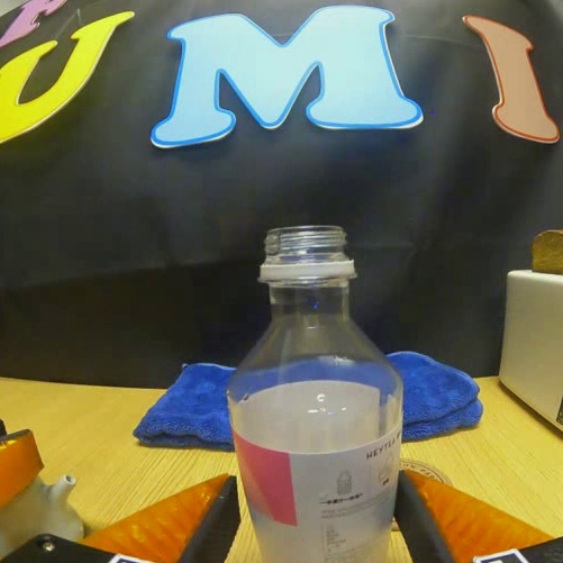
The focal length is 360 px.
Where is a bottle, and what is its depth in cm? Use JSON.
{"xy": [316, 448], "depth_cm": 9.5}
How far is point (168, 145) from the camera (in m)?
0.38
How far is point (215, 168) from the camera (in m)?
0.39
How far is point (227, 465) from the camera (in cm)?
28.1
